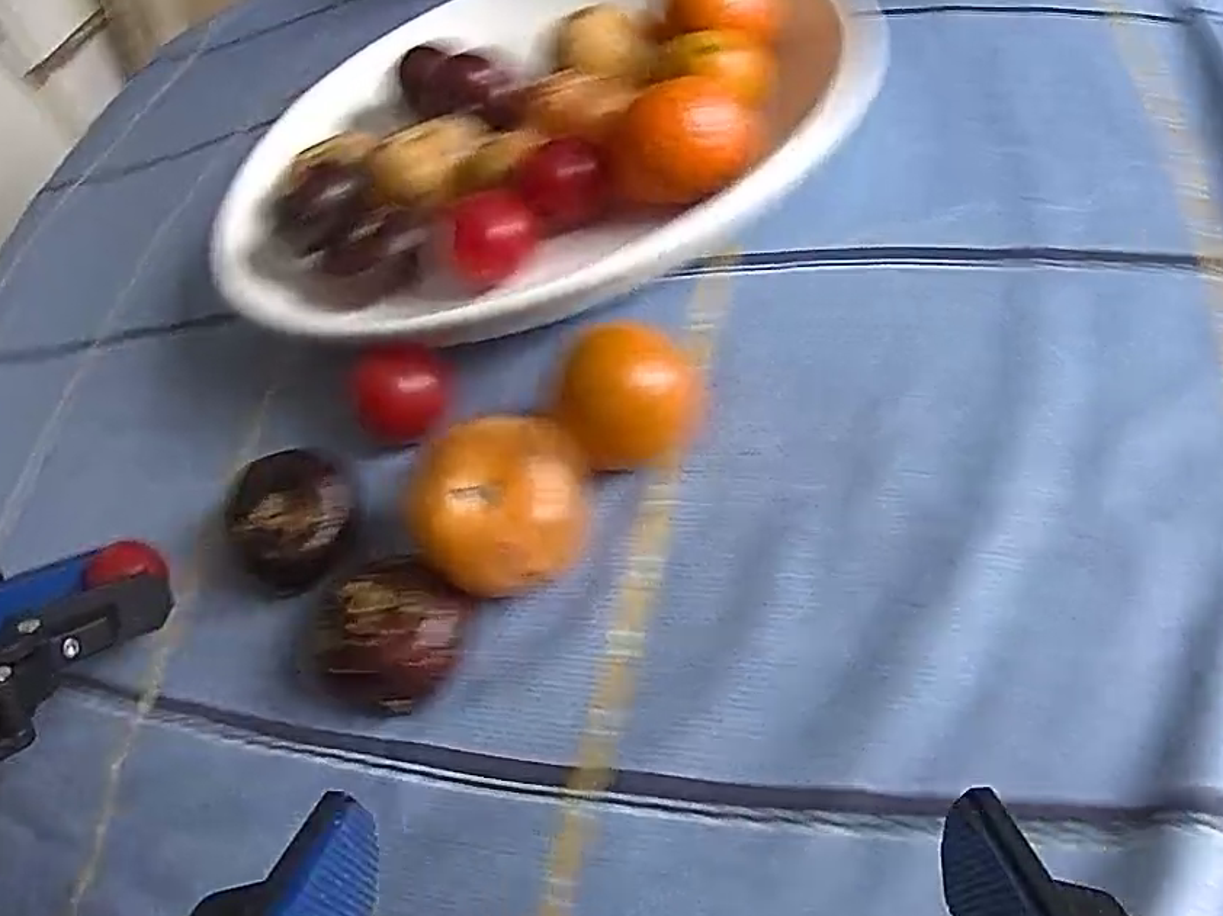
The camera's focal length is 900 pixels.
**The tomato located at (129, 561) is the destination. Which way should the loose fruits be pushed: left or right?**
Left.

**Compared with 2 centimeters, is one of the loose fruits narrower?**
No.

